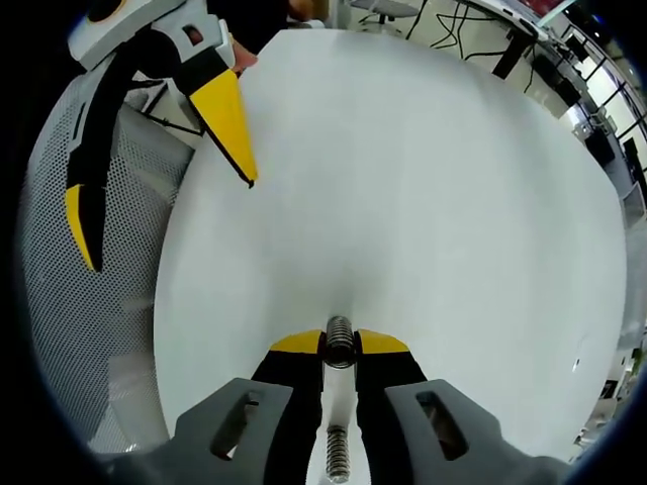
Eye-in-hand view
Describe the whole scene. A gripper with black and yellow fingers holds a ribbed metal piece over a mostly bare white table. Another gripper with yellow tips reaches in from the upper left, next to a grey mesh surface. Behind the table there is a room with a chair, cables and other equipment.
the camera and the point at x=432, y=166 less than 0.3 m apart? Yes
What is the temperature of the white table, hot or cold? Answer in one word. Unknown
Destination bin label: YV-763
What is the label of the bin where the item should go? The item should go in the bin labelled YV-763.
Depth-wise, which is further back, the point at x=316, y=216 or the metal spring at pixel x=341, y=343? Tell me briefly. The point at x=316, y=216, by depth.
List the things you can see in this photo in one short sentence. I can see a white table, two grippers with yellow tips, ribbed metal pieces like springs, a grey mesh surface, a chair and some cables.
